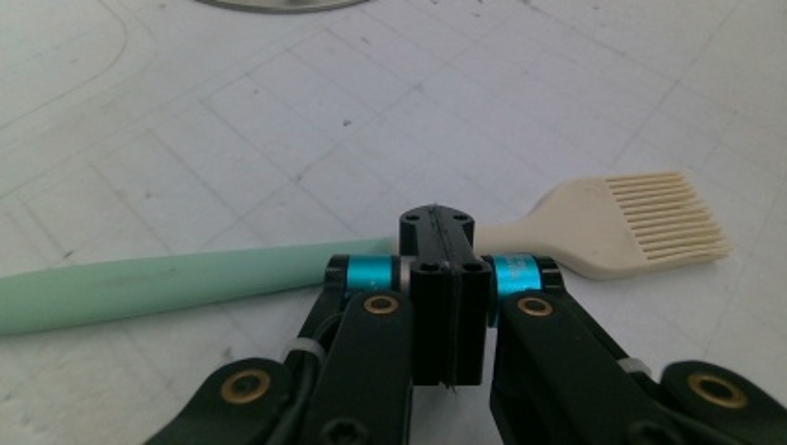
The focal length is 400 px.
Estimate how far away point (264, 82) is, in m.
0.15
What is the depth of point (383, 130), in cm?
13.9
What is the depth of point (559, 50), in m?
0.17
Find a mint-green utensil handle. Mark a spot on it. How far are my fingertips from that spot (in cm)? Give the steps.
Where the fingertips would meet: pixel (427, 248), depth ≈ 11.4 cm
Mint-green utensil handle: pixel (64, 297), depth ≈ 9.9 cm
Forward = object depth − fingertip depth = 9.9 − 11.4 = -1.5 cm
Right of the fingertips ≈ -9.1 cm
Down from the fingertips ≈ 1.1 cm
Straight-line distance = √(forward² + right² + down²) = √((-1.5)² + (-9.1)² + 1.1²) = 9.3 cm
